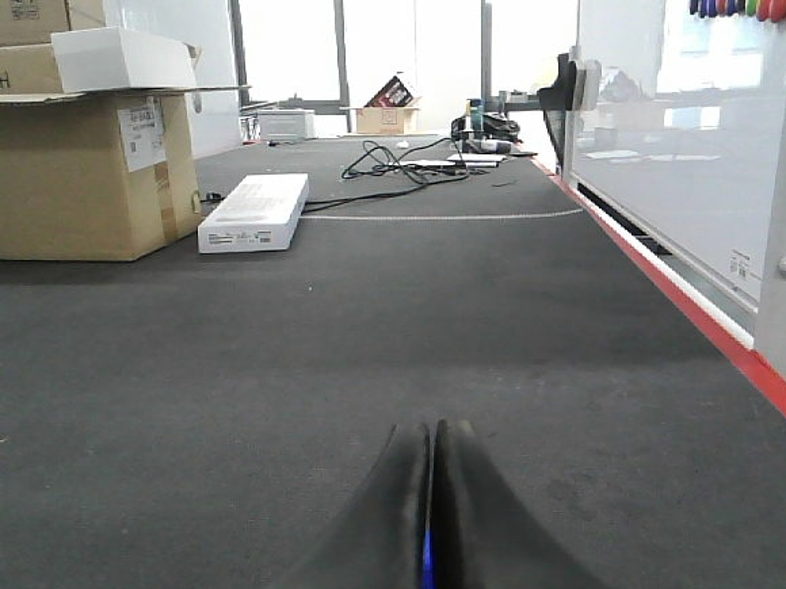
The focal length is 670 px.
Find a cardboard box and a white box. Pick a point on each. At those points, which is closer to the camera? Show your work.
Cardboard box: pixel (98, 179), depth ≈ 98.0 cm
White box: pixel (110, 57), depth ≈ 86.9 cm
Compare the depths: 86.9 < 98.0
Closer: white box
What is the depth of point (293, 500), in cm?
43.9
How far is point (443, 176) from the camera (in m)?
1.880
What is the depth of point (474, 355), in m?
0.665
